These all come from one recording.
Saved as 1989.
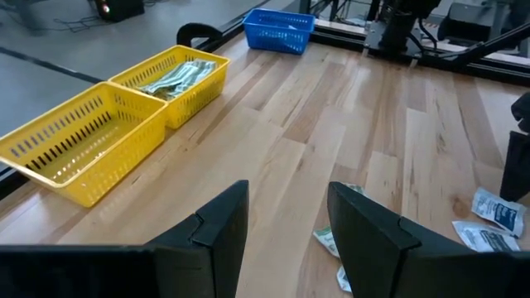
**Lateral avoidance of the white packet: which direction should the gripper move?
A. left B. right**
A

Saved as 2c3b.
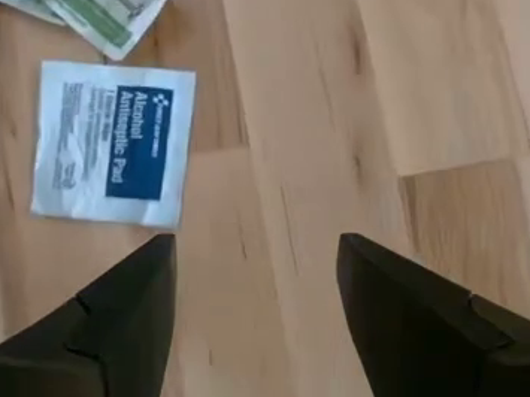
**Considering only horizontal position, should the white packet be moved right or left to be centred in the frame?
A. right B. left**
A

